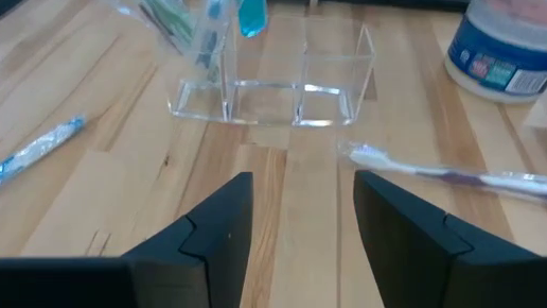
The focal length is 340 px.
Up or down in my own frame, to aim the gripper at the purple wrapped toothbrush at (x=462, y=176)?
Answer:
down
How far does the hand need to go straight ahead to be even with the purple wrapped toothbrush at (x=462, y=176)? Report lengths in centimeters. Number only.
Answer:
15.4
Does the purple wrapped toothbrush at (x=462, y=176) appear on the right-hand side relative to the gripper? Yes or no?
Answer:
Yes
